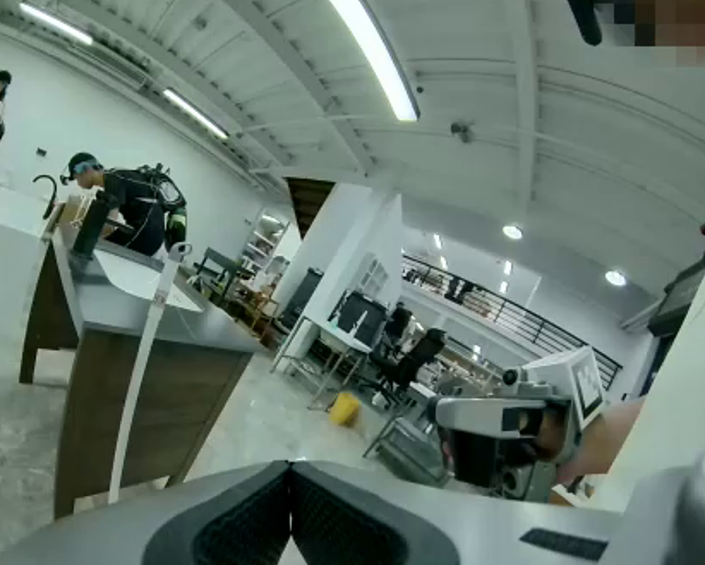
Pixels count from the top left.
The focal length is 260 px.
### In this picture, how far from the camera is the spot at (220,186), in m? Answer in JSON.
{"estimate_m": 4.69}

### In this picture, how far from the camera is the point at (139,380), in m? Answer in JSON.
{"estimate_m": 0.32}

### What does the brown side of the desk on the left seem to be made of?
It seems to be made of wood or a wood-look board.

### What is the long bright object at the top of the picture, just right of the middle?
It is a long ceiling light that is switched on.

### What distance is there between the point at (139,380) and the spot at (472,133), in m? Answer in JSON.
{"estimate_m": 2.30}

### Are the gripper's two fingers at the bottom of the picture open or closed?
The gripper looks closed, with the tips of its two fingers touching.

